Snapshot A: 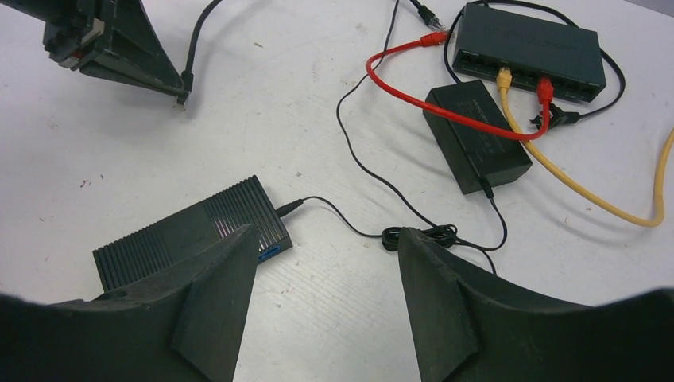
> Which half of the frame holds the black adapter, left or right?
right
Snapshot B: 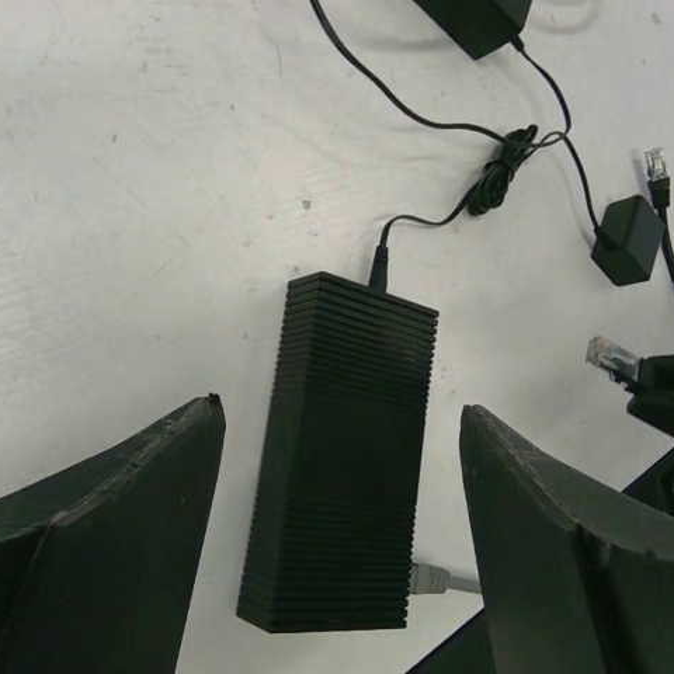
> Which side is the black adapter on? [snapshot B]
right
